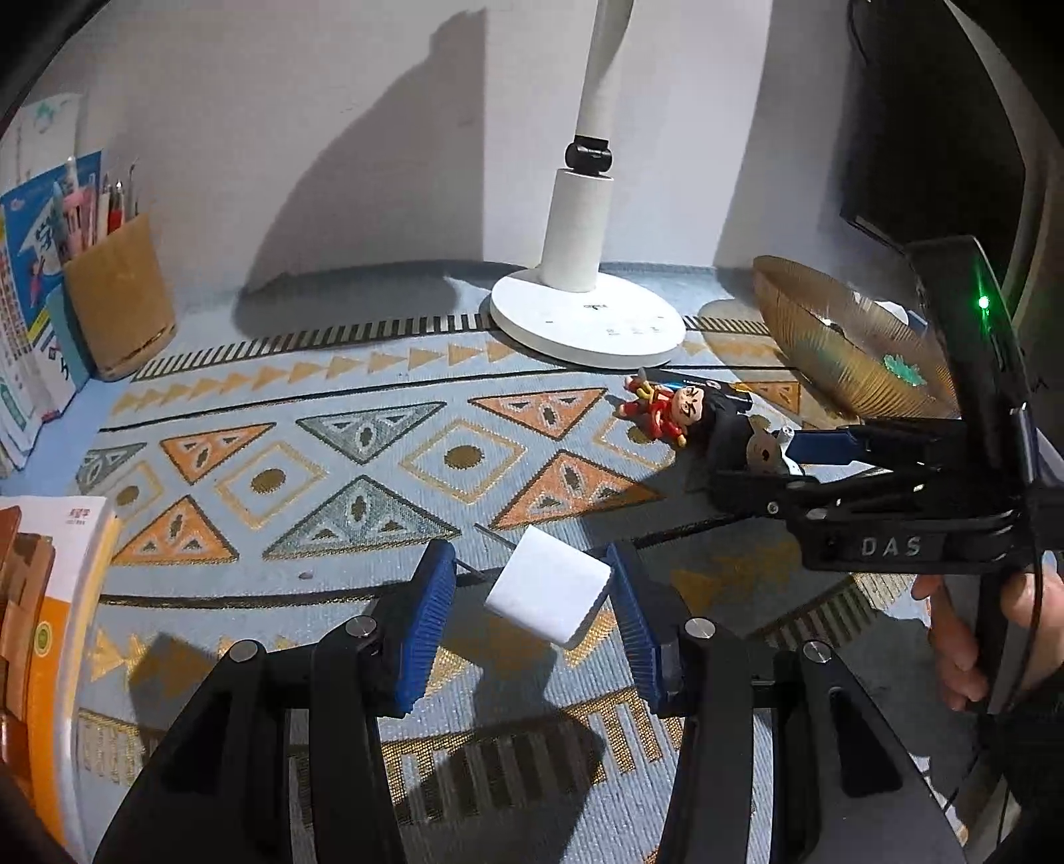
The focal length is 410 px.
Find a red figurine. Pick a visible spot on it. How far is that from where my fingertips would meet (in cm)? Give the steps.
Where the fingertips would meet: pixel (526, 550), depth: about 13.1 cm
Red figurine: pixel (670, 409), depth: about 21.7 cm
Ahead = object depth - fingertip depth = 21.7 - 13.1 = 8.6 cm
Right of the fingertips: about 8.0 cm
Down from the fingertips: about -5.4 cm
Total distance = sqrt(ahead^2 + right^2 + down^2) = sqrt(8.6^2 + 8.0^2 + (-5.4)^2) = 12.9 cm
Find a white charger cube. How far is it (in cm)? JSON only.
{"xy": [548, 586], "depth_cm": 10.3}
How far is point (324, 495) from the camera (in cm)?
16.9
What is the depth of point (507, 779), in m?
0.096
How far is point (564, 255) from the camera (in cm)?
30.1
